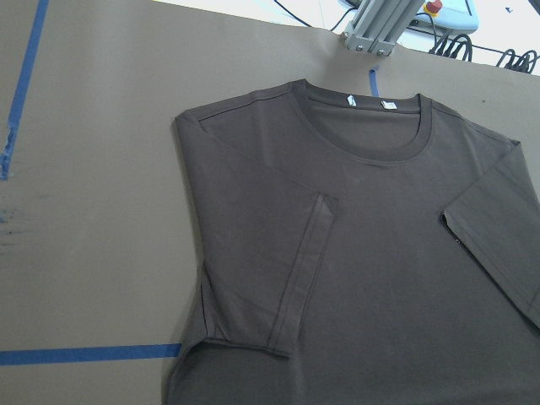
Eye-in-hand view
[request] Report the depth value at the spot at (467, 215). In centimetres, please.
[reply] 46.7
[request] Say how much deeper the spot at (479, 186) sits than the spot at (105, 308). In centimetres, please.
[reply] 17.9
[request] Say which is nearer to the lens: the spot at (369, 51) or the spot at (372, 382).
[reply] spot at (372, 382)
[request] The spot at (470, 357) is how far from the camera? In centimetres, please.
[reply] 38.6
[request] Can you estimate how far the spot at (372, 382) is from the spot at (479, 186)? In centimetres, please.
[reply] 29.0
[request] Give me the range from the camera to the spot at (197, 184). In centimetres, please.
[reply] 38.6
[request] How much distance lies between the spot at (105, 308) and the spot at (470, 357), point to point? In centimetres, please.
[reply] 34.3
